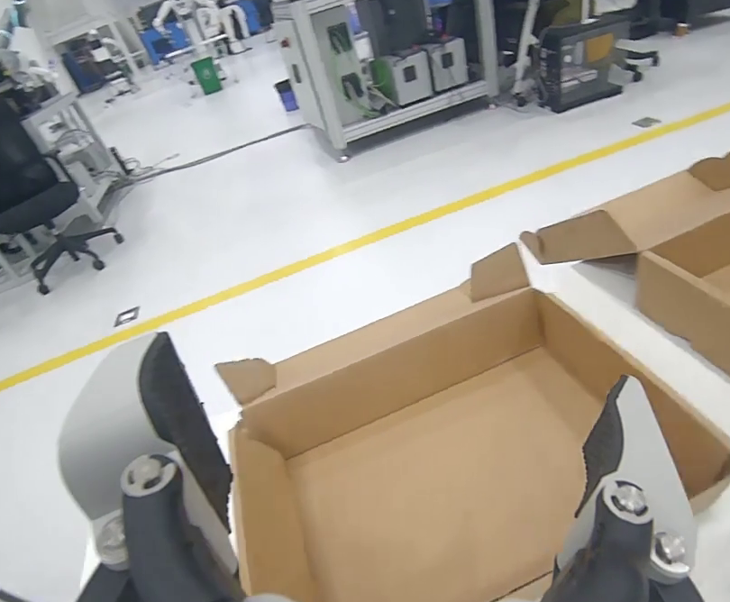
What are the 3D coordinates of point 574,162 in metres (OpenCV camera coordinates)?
(1.100, -0.728, 2.283)

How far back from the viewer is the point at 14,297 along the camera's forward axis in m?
2.805

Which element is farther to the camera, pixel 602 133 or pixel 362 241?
pixel 602 133

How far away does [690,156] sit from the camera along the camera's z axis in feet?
6.822

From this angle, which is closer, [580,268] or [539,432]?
[539,432]

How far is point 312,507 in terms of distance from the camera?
1.187 ft

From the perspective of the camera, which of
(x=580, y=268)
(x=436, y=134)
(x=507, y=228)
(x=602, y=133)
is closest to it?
(x=580, y=268)

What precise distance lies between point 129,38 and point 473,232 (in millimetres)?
6143

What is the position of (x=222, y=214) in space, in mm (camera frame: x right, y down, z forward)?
(-920, -556, 2906)

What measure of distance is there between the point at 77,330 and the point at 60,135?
6.254 ft

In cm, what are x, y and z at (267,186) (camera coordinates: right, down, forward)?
(-66.0, -76.6, 306.2)

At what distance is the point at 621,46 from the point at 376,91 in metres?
1.798

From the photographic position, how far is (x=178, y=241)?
9.119 ft

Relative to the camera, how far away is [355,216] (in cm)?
242.4

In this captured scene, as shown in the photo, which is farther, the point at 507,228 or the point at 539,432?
the point at 507,228

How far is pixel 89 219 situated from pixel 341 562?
12.165ft

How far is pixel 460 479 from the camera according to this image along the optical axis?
34.5cm

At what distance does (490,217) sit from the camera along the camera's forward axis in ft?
6.825

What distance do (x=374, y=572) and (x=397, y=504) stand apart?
57 millimetres

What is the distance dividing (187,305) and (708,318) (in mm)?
2171

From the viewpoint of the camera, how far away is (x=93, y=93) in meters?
6.005

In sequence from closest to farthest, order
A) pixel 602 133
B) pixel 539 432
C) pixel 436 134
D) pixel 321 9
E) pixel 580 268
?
pixel 539 432 < pixel 580 268 < pixel 602 133 < pixel 321 9 < pixel 436 134

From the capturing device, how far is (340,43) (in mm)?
2910
